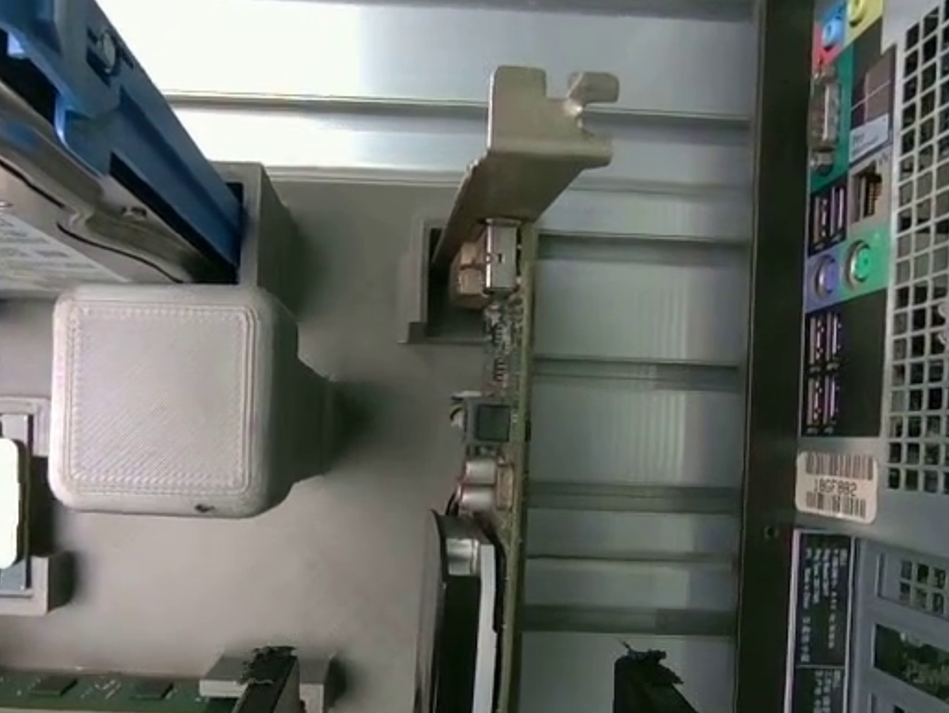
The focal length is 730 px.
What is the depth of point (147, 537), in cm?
23.0
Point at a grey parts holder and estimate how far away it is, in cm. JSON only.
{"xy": [189, 412], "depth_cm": 8.8}
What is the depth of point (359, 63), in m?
0.23
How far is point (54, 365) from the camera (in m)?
0.09
